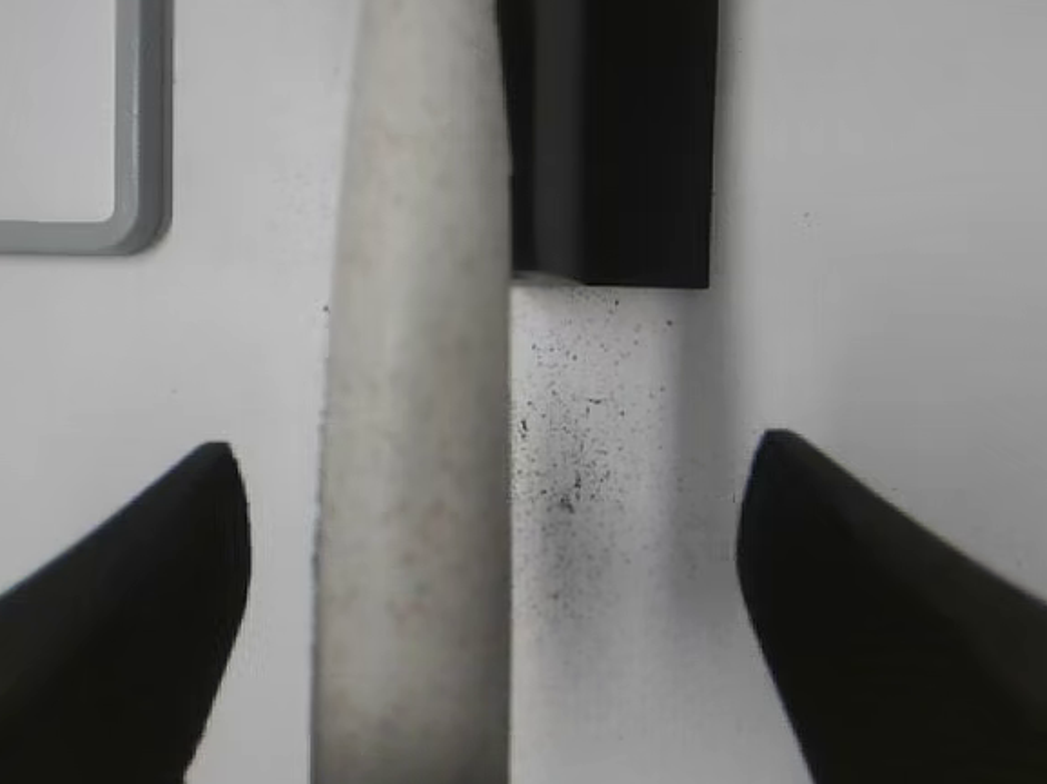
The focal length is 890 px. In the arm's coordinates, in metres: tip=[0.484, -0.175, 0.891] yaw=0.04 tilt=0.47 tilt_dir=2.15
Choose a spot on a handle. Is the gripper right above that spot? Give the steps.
Handle: at (416, 374)
Going straight down, the gripper lands at: (497, 511)
Gap right in the image ≈ 0.002 m
Gap up in the image ≈ 0.022 m
Image right, in the arm's axes = (cos(yaw), sin(yaw)) = (cos(0.04), sin(0.04)) = (0.999, 0.040)
Image up, in the arm's axes = (-sin(yaw), cos(yaw)) = (-0.040, 0.999)
Move = gap right * image right + gap up * image up = 0.002 * (0.999, 0.040) + 0.022 * (-0.040, 0.999) = (0.001, 0.022) m
Target = tip + move = (0.484, -0.175) + (0.001, 0.022) = (0.485, -0.153) m
Length of the move = sqrt(0.001^2 + 0.022^2) = 0.022 m
Lined up (within 0.02 m)? 0.022 >= 0.02, so no
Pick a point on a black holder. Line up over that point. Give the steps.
Black holder: at (614, 104)
Going straight down, the gripper lands at: (497, 511)
Gap right in the image ≈ 0.005 m
Gap up in the image ≈ 0.076 m
Image right, in the arm's axes = (cos(yaw), sin(yaw)) = (cos(0.04), sin(0.04)) = (0.999, 0.040)
Image up, in the arm's axes = (-sin(yaw), cos(yaw)) = (-0.040, 0.999)
Move = gap right * image right + gap up * image up = 0.005 * (0.999, 0.040) + 0.076 * (-0.040, 0.999) = (0.002, 0.076) m
Target = tip + move = (0.484, -0.175) + (0.002, 0.076) = (0.486, -0.099) m
Length of the move = sqrt(0.002^2 + 0.076^2) = 0.076 m
Lined up before the move (within 0.02 m)? 0.076 >= 0.02, so no
